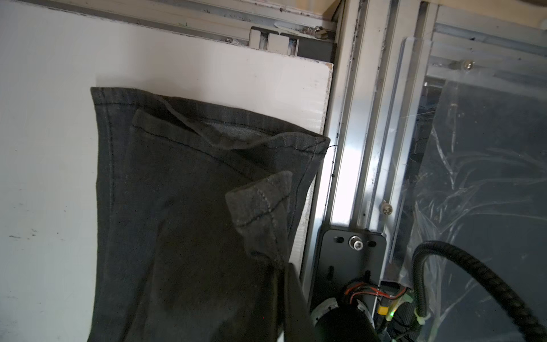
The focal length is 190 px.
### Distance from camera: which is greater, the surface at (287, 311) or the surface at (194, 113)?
The surface at (194, 113).

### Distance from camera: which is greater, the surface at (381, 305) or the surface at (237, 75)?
The surface at (381, 305).

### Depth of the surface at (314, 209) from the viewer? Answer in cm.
19.9 cm.

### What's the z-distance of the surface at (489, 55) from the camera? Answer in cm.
18.9 cm.

